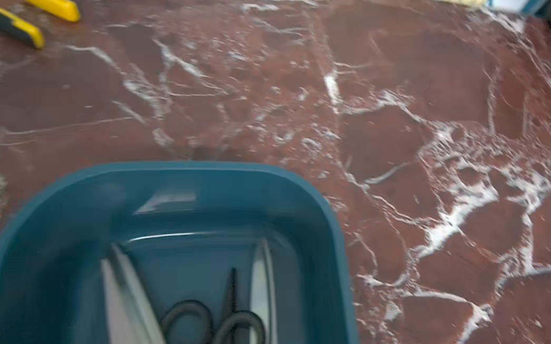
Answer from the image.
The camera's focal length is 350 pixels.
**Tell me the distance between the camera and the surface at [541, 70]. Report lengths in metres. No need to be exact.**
0.40 m.

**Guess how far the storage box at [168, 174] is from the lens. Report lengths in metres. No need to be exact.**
0.22 m.

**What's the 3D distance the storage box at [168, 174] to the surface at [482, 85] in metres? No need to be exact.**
0.35 m.

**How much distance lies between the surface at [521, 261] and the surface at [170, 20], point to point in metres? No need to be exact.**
0.38 m.

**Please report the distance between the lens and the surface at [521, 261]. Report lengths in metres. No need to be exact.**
0.27 m.

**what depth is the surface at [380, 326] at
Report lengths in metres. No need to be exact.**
0.24 m.

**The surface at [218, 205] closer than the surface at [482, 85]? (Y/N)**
Y.

